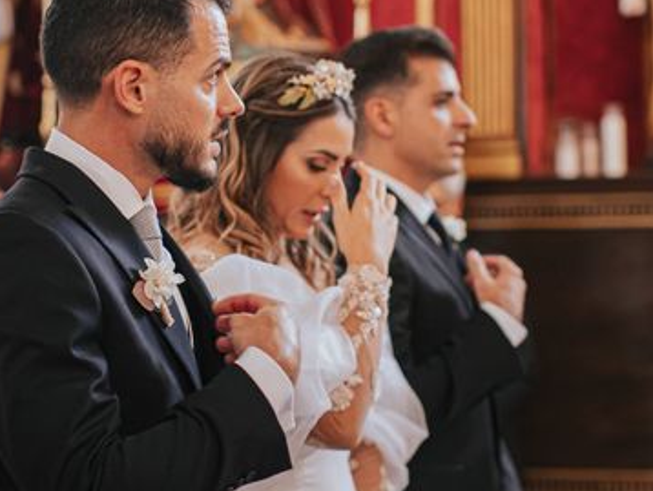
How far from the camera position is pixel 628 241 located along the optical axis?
6.86m

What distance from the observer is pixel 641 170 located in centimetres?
754

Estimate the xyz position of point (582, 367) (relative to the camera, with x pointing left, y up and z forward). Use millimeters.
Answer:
(-1000, -477, 6932)

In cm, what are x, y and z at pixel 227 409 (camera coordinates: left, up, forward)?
(11, -19, 200)

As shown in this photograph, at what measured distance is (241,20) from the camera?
7.23 meters

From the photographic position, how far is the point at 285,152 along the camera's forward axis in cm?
295

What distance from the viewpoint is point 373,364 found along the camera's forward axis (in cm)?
279

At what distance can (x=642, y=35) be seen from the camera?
7.60m

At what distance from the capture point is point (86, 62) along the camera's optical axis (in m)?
2.17

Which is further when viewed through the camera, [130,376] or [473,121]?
[473,121]

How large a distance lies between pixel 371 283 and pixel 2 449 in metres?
0.98

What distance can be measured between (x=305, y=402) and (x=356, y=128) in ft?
5.11

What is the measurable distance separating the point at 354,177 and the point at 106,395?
1592mm

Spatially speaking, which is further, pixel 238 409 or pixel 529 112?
pixel 529 112

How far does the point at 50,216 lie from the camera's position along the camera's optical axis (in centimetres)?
205

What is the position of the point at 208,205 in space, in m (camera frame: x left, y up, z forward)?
(0.20, 0.07, 2.94)

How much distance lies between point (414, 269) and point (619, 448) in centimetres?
372

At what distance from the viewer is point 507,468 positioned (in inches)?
154

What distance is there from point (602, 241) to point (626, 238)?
0.09 m

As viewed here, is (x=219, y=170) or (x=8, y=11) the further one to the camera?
(x=8, y=11)

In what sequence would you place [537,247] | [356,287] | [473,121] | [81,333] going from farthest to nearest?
[537,247] → [473,121] → [356,287] → [81,333]

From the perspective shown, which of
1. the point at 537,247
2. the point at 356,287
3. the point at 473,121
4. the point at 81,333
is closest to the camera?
the point at 81,333

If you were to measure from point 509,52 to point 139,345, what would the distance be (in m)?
5.36
